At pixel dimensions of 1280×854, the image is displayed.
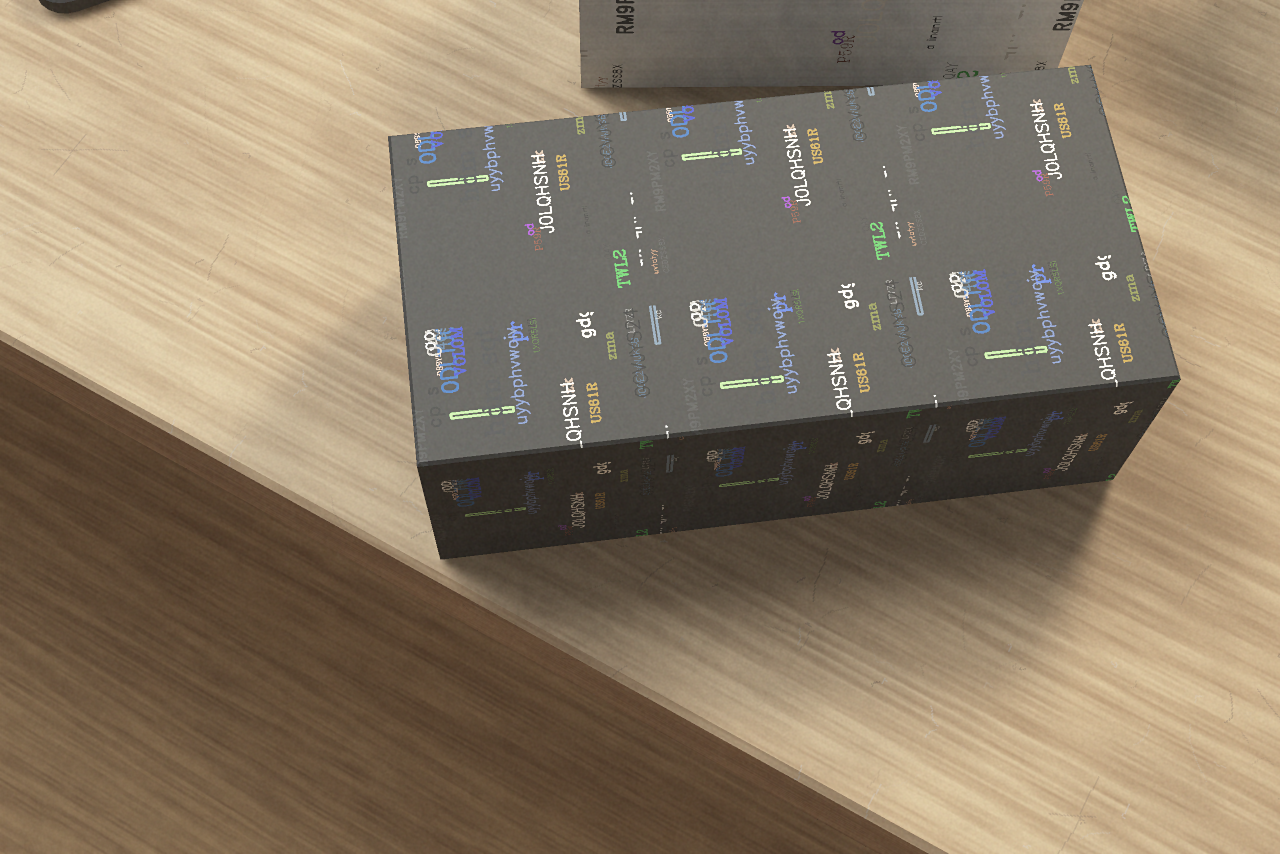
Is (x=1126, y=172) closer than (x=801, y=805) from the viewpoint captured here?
No

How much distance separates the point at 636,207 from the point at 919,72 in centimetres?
13.1

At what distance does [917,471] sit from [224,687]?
753mm

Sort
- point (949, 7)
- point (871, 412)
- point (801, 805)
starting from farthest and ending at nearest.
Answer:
point (949, 7) → point (801, 805) → point (871, 412)

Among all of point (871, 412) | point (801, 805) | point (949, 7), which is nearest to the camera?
point (871, 412)

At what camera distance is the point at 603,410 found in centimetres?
41.6

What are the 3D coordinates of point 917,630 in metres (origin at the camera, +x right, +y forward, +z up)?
(0.072, 0.462, -0.053)

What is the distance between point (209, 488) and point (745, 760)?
0.777 metres

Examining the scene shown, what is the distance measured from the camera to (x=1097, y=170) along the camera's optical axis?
44.6cm

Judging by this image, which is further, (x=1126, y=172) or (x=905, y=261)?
(x=1126, y=172)

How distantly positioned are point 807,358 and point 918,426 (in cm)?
3.2

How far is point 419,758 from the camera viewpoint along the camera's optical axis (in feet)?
3.596

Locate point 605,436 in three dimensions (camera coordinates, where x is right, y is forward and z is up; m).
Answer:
(-0.008, 0.413, -0.002)

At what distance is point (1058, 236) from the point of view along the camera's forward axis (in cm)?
43.8

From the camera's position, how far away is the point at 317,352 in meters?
0.493

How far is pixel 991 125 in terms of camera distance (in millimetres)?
451

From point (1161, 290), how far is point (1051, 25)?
0.082 m

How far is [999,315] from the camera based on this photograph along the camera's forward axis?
42.8cm

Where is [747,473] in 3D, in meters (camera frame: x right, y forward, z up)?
(0.027, 0.441, -0.012)

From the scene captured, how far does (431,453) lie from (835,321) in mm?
102

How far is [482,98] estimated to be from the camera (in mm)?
529

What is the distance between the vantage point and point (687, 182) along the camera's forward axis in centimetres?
44.2
